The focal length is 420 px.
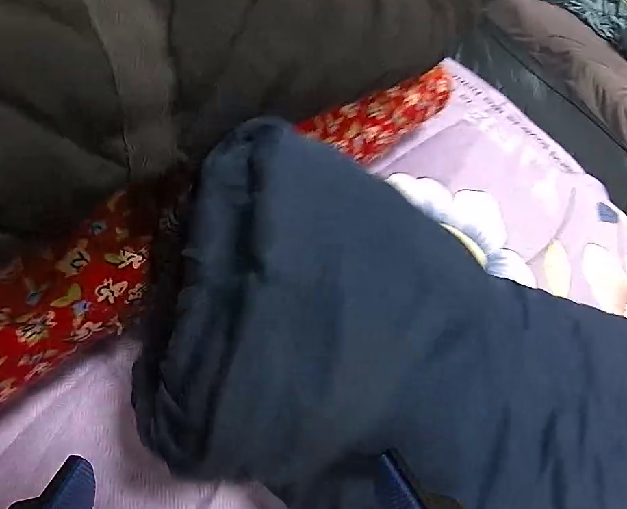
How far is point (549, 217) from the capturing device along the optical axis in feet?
1.06

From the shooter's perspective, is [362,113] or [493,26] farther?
[493,26]

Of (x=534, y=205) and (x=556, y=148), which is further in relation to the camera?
(x=556, y=148)

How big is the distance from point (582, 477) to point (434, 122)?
291 millimetres

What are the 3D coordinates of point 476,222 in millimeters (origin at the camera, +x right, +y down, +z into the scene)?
(119, -27, 291)

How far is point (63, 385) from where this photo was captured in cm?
17.2

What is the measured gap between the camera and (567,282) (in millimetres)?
288

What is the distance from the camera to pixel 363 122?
224 millimetres

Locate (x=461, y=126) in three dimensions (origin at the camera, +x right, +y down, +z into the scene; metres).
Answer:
(0.137, -0.120, 0.358)

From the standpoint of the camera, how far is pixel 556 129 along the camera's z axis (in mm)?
933

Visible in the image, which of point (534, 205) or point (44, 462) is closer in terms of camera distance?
point (44, 462)

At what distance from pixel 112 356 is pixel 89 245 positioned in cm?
7.3

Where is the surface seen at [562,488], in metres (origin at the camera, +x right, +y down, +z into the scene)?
(0.141, 0.111, 0.169)

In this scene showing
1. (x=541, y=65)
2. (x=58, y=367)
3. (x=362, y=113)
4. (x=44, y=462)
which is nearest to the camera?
(x=44, y=462)

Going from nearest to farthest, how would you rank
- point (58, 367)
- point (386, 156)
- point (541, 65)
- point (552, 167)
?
1. point (58, 367)
2. point (386, 156)
3. point (552, 167)
4. point (541, 65)

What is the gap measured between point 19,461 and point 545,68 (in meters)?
1.22

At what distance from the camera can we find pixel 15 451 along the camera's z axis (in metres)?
0.15

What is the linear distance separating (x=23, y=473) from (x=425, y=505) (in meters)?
0.18

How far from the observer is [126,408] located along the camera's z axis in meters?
0.17

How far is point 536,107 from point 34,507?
121.8 centimetres

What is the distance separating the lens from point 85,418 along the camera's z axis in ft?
0.54

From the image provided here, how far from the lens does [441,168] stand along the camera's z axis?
0.31m

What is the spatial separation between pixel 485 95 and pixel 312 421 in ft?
1.38
